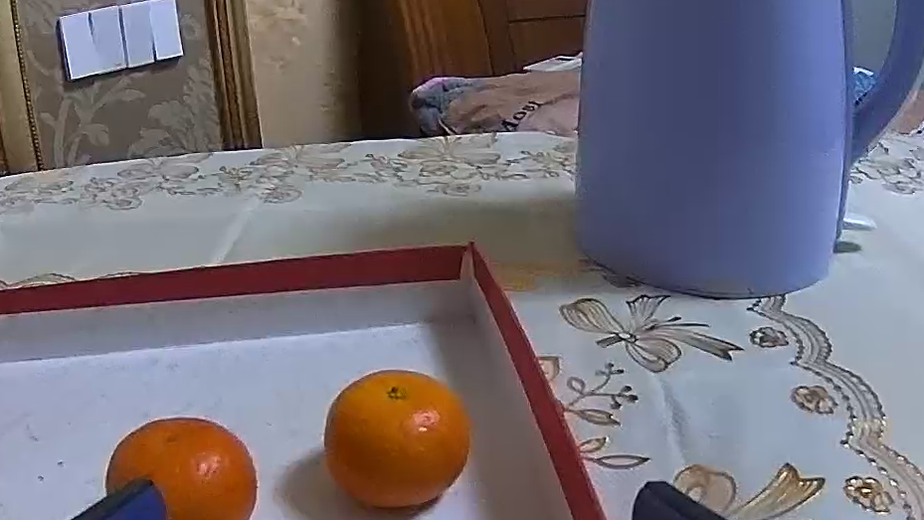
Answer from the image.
Q1. Suppose the robot picks up the orange at pixel x=395, y=429, then the lilac-blue kettle. Which way does its hand move between the picks, left or right? Format: JSON
A1. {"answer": "right"}

Q2. In a depth map from this camera where larger values mean farther, would the orange at pixel x=395, y=429 have a smaller value than the lilac-blue kettle? Format: JSON
A2. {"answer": "yes"}

Q3. Of the orange at pixel x=395, y=429 and the lilac-blue kettle, is the orange at pixel x=395, y=429 the one that isn't nearer the camera? Format: JSON
A3. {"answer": "no"}

Q4. Answer false or true: the lilac-blue kettle is to the left of the orange at pixel x=395, y=429. Format: JSON
A4. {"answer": "false"}

Q5. If your backpack had only a little room left, which would be harder to squeeze in: the orange at pixel x=395, y=429 or the lilac-blue kettle? Format: JSON
A5. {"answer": "the lilac-blue kettle"}

